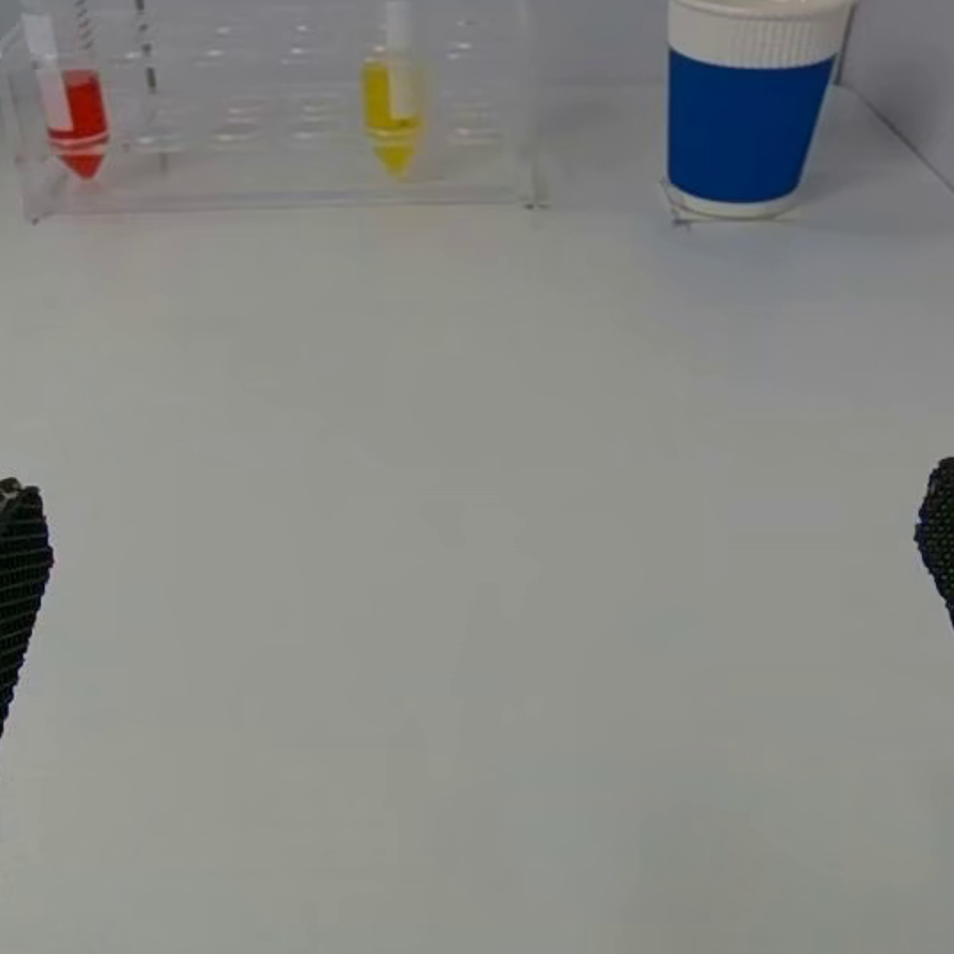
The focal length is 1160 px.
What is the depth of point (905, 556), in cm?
33.0
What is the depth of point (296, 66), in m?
0.658
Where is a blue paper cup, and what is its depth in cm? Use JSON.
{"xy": [762, 16], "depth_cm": 45.3}
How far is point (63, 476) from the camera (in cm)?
37.3
